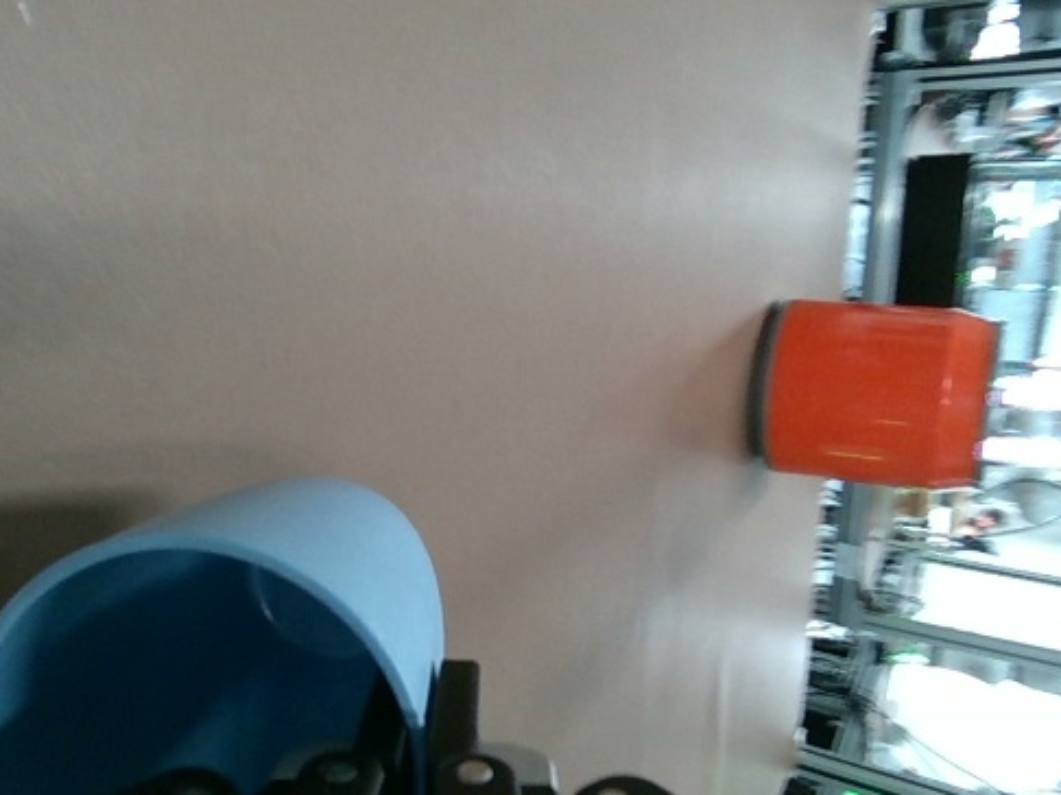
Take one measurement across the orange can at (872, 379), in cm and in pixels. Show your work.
True span ≈ 16.8 cm
Edges: (866, 480), (877, 306)
Apparent span = √((877 − 866)² + (480 − 306)²) = 174 px
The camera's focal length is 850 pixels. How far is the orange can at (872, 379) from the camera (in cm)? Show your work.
Depth = focal length × true span ÷ apparent span = 850 × 16.8 ÷ 174 = 82.1 cm
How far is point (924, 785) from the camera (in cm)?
141.4
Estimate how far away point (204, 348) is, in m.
0.250
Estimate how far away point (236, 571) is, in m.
0.230
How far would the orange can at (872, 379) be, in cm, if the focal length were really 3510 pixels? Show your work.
Depth = focal length × true span ÷ apparent span = 3510 × 16.8 ÷ 174 = 338.9 cm
